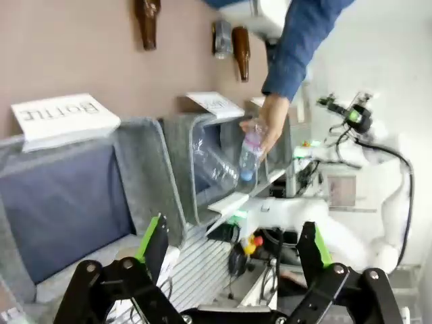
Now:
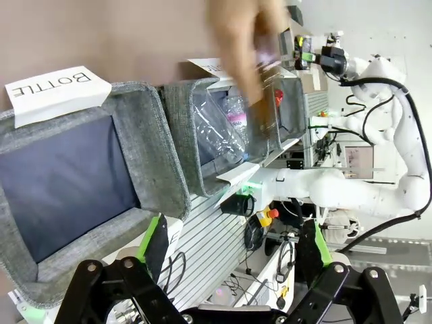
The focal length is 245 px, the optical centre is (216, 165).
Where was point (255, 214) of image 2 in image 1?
[239, 241]
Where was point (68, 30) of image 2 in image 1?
[76, 55]
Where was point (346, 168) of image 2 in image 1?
[328, 196]
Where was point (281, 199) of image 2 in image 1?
[265, 227]
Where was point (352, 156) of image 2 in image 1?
[333, 185]
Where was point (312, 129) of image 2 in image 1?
[296, 159]
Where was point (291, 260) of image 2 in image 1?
[273, 286]
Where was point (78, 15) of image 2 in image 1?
[86, 40]
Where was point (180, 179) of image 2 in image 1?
[178, 210]
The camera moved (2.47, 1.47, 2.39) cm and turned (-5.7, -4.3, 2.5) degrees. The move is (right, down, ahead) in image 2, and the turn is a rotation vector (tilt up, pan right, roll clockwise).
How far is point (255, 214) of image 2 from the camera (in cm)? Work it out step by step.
Same point in image 1: (239, 241)
Lens distortion: small
With the camera's turn undone = (239, 241) rotated by (5.7, 4.3, -2.5) degrees = (260, 214)
Parallax in x = 260 − 255 = 5 px, too small to triangulate
Depth by eye ≈ 107.5 cm
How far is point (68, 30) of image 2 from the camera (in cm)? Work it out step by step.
Same point in image 1: (76, 55)
Lens distortion: too large to triangulate
Depth by eye ≈ 29.4 cm
